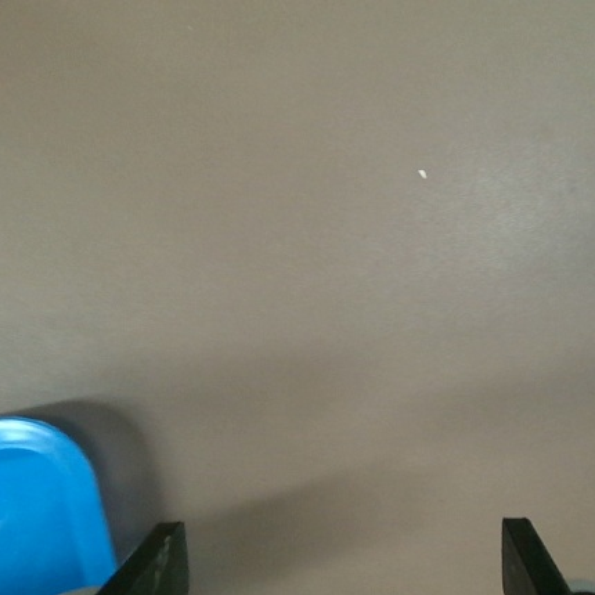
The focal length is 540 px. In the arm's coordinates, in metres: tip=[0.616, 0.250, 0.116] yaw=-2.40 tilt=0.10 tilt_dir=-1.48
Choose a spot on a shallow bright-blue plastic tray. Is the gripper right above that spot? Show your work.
Shallow bright-blue plastic tray: pixel (3, 514)
Going straight down, the gripper lands at: (343, 438)
Gap right in the image ≈ -0.170 m
Gap up in the image ≈ -0.032 m
Image right, in the arm's axes = (cos(yaw), sin(yaw)) = (cos(-2.40), sin(-2.40)) = (-0.737, -0.675)
Image up, in the arm's axes = (-sin(yaw), cos(yaw)) = (0.675, -0.737)
Move = gap right × image right + gap up × image up = -0.170 × (-0.737, -0.675) + (-0.032) × (0.675, -0.737) = (0.104, 0.138) m
Target = tip + move = (0.616, 0.250) + (0.104, 0.138) = (0.720, 0.388) m
Length of the move = √(0.104² + 0.138²) = 0.173 m
Lined up (within 0.02 m)? 0.173 ≥ 0.02, so no
